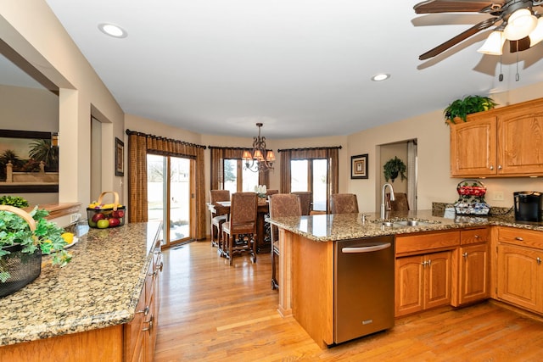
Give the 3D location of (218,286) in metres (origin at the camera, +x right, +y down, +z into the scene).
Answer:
(-0.65, 1.29, 3.04)

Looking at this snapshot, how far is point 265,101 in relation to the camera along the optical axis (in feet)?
11.3

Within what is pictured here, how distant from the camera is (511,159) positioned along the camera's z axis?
105 inches

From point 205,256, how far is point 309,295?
263 cm

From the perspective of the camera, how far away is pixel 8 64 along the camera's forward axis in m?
2.26

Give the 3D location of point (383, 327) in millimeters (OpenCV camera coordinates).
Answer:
(907, 1193, 2021)

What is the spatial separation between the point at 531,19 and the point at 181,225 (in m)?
5.45

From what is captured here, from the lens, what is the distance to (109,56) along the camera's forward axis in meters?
2.21

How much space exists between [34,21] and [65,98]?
72cm

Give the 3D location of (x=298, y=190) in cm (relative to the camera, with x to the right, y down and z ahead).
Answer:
(68, 24, 630)

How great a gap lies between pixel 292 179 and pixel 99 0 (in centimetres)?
517

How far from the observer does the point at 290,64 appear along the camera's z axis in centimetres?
236

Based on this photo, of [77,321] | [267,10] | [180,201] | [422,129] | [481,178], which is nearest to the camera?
[77,321]

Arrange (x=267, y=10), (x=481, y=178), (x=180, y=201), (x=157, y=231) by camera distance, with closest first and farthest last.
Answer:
(x=267, y=10) → (x=157, y=231) → (x=481, y=178) → (x=180, y=201)

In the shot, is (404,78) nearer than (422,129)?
Yes

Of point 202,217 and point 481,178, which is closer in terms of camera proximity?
point 481,178

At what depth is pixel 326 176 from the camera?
611cm

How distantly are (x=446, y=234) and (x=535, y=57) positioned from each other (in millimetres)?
1772

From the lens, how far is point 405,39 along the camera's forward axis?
76.9 inches

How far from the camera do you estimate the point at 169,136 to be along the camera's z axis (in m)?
4.93

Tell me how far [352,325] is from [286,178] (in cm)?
458

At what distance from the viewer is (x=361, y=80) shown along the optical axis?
2.77m
